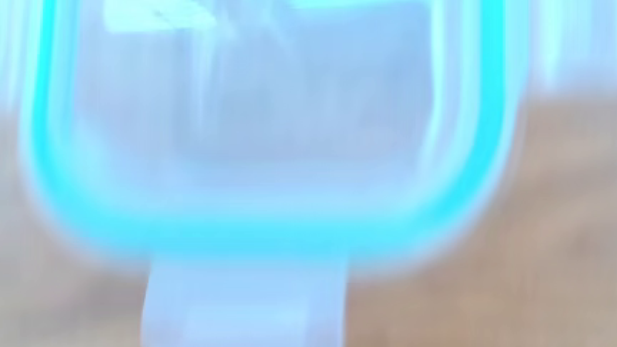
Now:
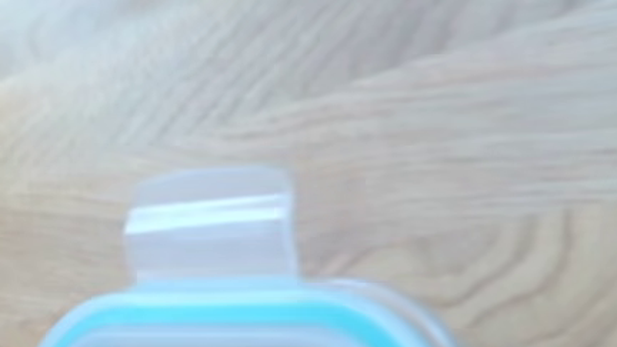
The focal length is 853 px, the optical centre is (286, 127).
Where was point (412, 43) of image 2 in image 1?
out of view
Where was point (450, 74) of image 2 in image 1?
out of view
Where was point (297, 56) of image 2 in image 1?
out of view
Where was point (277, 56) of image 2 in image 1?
out of view
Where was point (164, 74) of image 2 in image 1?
out of view
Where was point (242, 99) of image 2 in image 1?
out of view
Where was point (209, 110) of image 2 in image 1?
out of view
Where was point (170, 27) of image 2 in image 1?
out of view
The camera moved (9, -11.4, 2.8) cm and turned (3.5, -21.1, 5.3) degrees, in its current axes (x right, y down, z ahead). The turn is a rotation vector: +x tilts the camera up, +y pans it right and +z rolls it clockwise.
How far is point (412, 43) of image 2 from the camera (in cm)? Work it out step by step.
Same point in image 1: out of view, so can't triangulate
Estimated depth ≈ 25.2 cm
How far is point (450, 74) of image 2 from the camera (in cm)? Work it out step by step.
Same point in image 1: out of view, so can't triangulate
Estimated depth ≈ 24.2 cm
